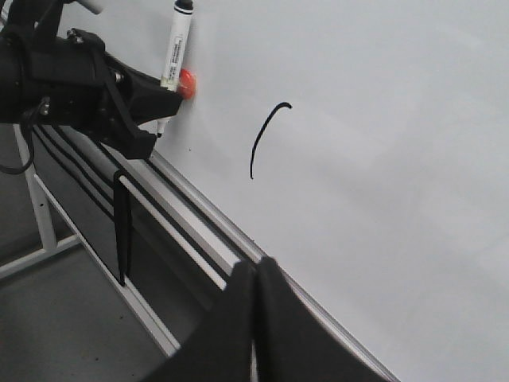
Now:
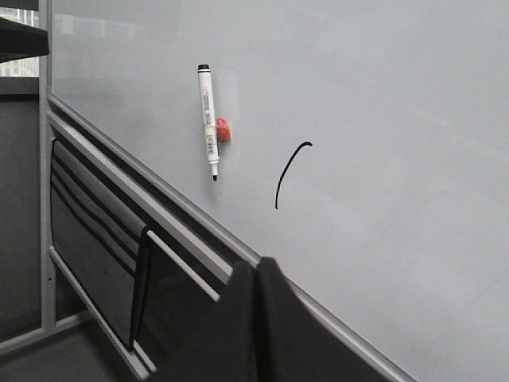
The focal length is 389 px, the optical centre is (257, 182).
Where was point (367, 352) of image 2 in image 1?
[353, 348]
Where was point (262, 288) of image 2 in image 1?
on the gripper
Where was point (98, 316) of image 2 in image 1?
[89, 249]
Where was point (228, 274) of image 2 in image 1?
[204, 239]
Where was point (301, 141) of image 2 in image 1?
[278, 102]
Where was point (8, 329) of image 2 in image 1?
[10, 251]
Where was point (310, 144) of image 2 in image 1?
[289, 105]
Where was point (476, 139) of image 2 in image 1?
out of view
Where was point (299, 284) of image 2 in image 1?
[279, 264]
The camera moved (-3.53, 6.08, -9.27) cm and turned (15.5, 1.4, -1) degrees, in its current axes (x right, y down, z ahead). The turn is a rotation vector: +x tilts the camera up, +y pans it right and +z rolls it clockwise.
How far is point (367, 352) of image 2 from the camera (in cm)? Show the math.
Same point in image 1: (353, 348)
Lens distortion: small
Corrected for the turn = (353, 348) rotated by (-15.5, -1.4, 1) degrees = (355, 493)
Disparity in y = 493 − 352 = 141 px
Pixels from centre = 493 − 182 = 311 px
Depth = (focal length × move down − pixels from centre × move ahead) / disparity = (389 × 6.08 − 311 × (-9.27)) / 141 = (2365.12 − (-2882.97)) / 141 = 5248.09 / 141 = 37.2 cm
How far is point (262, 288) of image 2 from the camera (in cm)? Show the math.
Same point in image 1: it moves with the camera, so can't triangulate
Depth ≈ 9.3 cm
